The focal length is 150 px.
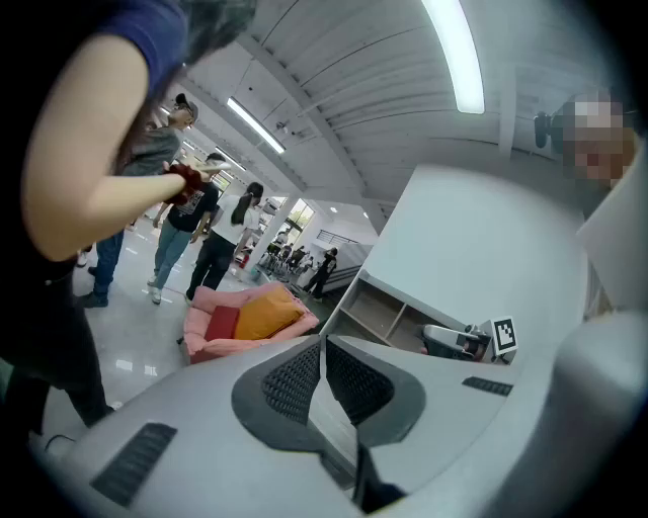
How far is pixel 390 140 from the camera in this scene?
4.819 feet

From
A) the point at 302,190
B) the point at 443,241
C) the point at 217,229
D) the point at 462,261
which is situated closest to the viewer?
the point at 462,261

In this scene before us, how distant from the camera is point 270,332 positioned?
0.906 metres

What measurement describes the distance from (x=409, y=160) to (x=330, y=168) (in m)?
1.551

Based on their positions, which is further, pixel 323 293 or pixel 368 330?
pixel 323 293

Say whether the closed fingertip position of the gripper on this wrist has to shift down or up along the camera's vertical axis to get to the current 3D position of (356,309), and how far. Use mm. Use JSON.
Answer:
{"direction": "down", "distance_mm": 270}

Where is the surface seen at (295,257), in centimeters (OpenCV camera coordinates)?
(-110.2, -10.6, 588.5)

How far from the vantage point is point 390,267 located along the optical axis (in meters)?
0.944

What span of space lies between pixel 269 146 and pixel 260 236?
2.529m

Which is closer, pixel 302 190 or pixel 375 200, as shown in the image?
pixel 375 200

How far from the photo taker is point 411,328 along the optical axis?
72.5cm

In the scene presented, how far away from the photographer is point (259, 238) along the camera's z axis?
424.1cm

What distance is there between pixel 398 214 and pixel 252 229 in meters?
1.344

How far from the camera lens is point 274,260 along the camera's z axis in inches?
188.93

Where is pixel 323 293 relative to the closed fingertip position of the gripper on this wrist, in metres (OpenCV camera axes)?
(-0.006, 1.100, 5.017)

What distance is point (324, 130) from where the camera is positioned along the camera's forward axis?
5.578 ft

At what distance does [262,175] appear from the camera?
447.8 cm

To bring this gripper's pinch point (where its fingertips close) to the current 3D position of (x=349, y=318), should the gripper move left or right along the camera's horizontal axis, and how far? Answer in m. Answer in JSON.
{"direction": "right", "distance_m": 0.149}

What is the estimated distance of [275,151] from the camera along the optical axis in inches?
119.14

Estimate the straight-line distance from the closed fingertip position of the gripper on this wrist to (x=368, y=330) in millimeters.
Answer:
786

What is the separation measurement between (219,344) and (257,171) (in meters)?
5.254

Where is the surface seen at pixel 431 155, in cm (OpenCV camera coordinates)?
(122.8, -119.3, 131.3)

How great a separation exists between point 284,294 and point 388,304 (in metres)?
0.763

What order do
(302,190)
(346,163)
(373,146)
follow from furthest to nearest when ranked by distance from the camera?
(302,190)
(346,163)
(373,146)

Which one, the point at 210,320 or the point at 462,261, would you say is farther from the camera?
the point at 210,320

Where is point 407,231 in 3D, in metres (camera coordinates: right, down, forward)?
(0.579, -0.201, 0.967)

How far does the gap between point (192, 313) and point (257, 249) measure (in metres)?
3.508
